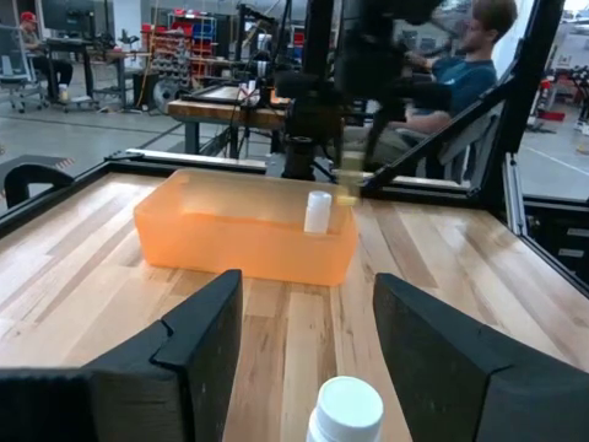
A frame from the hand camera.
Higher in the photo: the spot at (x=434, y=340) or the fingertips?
The fingertips.

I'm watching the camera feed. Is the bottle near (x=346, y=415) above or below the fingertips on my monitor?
Below.

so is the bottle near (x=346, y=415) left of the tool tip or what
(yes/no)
No.

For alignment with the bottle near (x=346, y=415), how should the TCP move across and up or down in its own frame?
Right by 2.6 centimetres, then down by 11.3 centimetres.

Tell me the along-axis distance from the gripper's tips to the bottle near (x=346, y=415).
6.7 centimetres.

